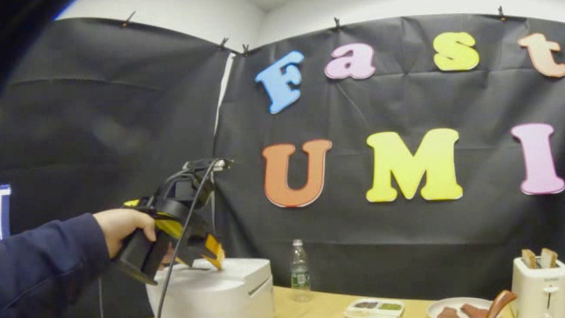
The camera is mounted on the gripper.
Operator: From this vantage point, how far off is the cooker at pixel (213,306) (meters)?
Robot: 0.441 meters
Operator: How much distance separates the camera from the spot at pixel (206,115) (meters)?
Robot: 1.427 meters
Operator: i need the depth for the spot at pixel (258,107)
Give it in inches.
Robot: 54.9 inches
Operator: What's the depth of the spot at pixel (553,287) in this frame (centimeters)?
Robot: 30.7 centimeters
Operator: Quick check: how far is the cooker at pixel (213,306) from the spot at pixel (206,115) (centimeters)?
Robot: 115.9 centimeters
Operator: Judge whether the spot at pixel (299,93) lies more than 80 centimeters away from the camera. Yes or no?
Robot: yes
